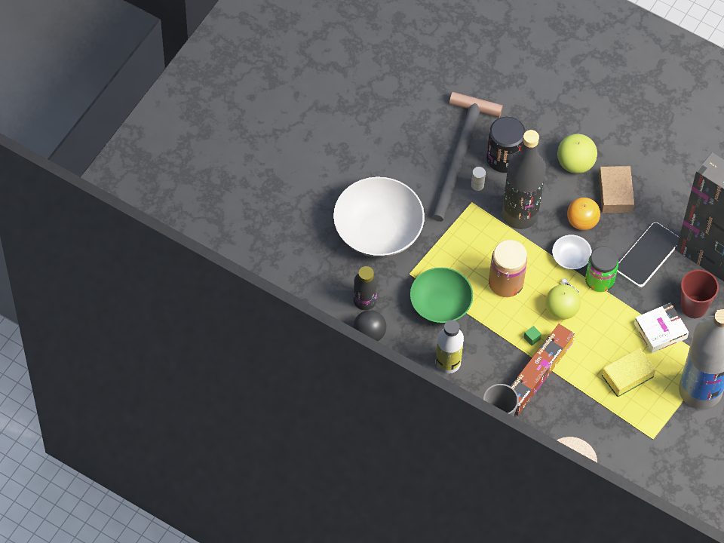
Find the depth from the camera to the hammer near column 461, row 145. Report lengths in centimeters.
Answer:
Its depth is about 540 centimetres.
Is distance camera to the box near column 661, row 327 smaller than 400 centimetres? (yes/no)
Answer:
No
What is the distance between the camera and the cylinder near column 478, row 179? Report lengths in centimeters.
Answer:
Estimated at 534 centimetres.
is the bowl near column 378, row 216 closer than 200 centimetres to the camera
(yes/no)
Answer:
No
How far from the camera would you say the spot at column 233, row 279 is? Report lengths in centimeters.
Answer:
471 centimetres or so.
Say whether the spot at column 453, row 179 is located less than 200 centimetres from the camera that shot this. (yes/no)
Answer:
No
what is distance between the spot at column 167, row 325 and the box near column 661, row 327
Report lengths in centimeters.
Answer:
roughly 99 centimetres
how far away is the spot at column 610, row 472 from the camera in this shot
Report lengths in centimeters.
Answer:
The camera is 452 centimetres from the spot at column 610, row 472.
